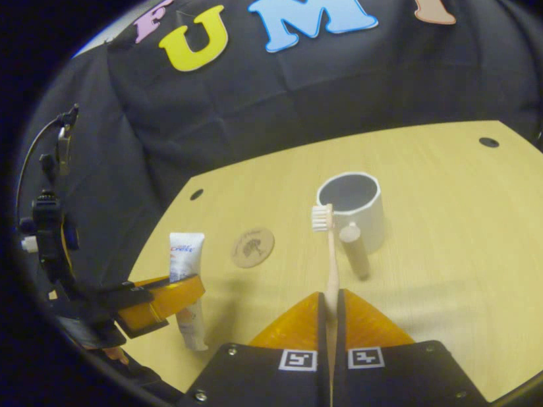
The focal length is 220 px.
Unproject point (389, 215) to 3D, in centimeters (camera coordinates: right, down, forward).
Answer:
(21.5, 2.1, 35.8)

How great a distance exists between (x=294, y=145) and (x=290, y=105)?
0.20m

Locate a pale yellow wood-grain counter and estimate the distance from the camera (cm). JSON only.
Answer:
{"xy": [468, 241], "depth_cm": 22.8}

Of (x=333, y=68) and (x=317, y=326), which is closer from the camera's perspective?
(x=317, y=326)

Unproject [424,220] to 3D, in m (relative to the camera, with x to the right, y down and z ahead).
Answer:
(0.260, 0.030, 0.307)

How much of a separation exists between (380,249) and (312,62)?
0.80 meters

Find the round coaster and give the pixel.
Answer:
(253,247)

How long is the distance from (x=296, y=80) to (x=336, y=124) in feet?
0.88

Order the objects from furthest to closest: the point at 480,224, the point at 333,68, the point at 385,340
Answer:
1. the point at 333,68
2. the point at 480,224
3. the point at 385,340

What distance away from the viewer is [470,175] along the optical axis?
0.33m

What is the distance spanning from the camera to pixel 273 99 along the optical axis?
821 mm

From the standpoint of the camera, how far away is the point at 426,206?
1.082 feet

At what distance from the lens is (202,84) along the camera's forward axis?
0.79 m

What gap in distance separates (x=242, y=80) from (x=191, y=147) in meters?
0.42

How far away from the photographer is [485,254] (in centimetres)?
19.4

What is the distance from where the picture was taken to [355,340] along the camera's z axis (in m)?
0.07

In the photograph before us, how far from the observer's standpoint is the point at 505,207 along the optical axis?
0.720ft

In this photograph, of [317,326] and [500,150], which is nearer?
[317,326]

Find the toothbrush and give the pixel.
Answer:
(331, 254)

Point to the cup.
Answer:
(358, 211)

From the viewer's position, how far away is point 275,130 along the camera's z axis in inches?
35.60
